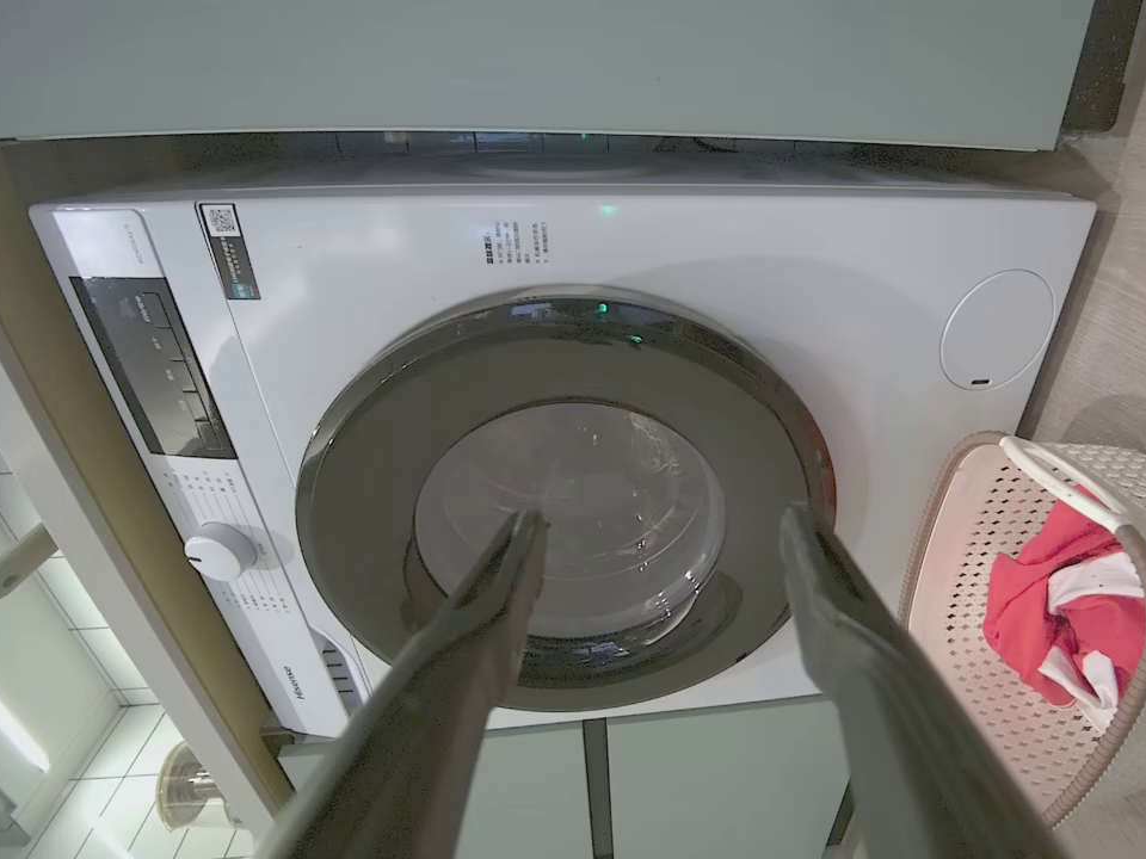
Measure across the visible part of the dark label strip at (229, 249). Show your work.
Real span: about 6.9 cm
Opposite edges: (214, 203), (246, 300)
Apparent span = sqrt((246 - 214)^2 + (300 - 203)^2) = 102 px
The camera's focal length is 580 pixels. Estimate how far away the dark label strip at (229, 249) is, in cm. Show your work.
Depth = focal length * real span / apparent span = 580 * 6.9 / 102 = 39.2 cm
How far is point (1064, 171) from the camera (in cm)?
55.3
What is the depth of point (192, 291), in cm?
42.5
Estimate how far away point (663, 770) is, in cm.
79.1
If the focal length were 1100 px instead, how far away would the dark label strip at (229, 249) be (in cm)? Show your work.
Depth = focal length * real span / apparent span = 1100 * 6.9 / 102 = 74.4 cm
